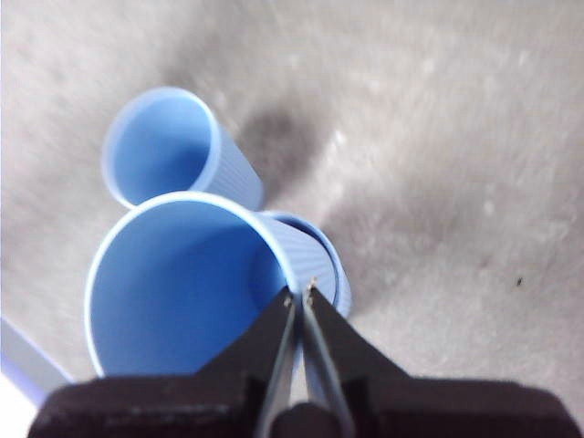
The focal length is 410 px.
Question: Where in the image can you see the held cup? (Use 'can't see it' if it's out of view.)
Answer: 174,292

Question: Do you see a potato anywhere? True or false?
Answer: false

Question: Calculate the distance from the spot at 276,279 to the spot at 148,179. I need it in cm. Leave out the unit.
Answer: 12.8

